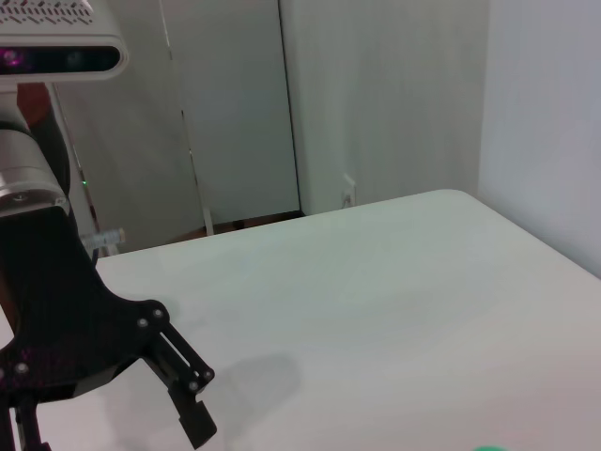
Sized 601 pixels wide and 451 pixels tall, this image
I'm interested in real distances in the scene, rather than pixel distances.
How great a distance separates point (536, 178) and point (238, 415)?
0.40 metres

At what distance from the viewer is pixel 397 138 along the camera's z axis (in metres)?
1.16

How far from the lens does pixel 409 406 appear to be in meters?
0.40

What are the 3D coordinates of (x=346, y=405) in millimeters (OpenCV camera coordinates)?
(28, 127, 409)

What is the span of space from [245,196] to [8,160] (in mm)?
1747

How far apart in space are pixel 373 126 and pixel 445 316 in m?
0.84

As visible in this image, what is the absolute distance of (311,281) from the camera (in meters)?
0.56

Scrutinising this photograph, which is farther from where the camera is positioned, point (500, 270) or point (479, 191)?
point (479, 191)

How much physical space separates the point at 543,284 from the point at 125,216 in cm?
167.5

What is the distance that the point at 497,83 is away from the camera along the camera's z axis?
642mm

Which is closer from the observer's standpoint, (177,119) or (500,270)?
(500,270)

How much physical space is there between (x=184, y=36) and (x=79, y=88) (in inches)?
14.25

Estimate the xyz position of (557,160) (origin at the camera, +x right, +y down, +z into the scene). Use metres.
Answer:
(0.251, -0.068, 0.575)

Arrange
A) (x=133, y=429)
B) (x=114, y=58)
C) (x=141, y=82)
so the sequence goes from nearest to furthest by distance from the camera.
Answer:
(x=114, y=58)
(x=133, y=429)
(x=141, y=82)

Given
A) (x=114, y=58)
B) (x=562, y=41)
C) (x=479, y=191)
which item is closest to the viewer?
(x=114, y=58)

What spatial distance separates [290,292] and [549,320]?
0.23 meters

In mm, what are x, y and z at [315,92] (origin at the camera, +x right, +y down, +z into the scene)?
(24, -385, 1621)

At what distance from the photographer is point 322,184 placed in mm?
1759

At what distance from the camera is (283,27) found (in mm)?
1782

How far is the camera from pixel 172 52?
5.825ft

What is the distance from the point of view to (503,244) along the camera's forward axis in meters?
0.60

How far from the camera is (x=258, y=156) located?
197.1 centimetres

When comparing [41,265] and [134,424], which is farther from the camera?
[134,424]
